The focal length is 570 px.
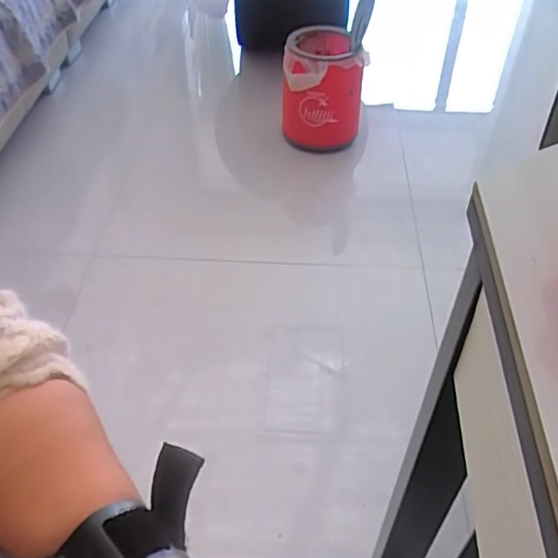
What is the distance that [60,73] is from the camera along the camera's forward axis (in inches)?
78.82

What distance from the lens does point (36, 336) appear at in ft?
0.895

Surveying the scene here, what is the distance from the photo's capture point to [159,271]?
148.4 cm

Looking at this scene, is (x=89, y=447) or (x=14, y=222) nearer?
(x=89, y=447)

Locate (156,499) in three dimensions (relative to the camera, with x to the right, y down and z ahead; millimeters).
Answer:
(-52, 94, 242)

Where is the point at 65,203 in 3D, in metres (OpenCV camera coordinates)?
(-0.590, -0.208, 1.570)

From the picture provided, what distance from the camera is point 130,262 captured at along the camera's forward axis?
1445mm

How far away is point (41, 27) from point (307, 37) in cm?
83.1

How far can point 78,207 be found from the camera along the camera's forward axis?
1.556 metres

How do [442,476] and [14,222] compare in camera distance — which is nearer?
[442,476]

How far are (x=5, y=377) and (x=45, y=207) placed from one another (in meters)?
1.434

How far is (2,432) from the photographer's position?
0.239m

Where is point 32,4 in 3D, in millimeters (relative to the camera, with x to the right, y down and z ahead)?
(-740, -824, 1706)

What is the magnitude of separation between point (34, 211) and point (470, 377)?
4.660ft

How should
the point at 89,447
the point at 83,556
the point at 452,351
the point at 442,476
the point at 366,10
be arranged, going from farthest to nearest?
1. the point at 366,10
2. the point at 442,476
3. the point at 452,351
4. the point at 89,447
5. the point at 83,556

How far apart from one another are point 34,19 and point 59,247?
2.443 feet

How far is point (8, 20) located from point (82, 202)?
1.816 ft

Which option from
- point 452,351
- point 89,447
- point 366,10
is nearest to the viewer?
point 89,447

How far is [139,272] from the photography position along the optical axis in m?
1.477

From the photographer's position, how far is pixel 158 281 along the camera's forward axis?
4.993ft

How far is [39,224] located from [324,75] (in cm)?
87.6

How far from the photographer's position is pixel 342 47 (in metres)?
1.740

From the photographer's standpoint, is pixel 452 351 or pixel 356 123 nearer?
pixel 452 351
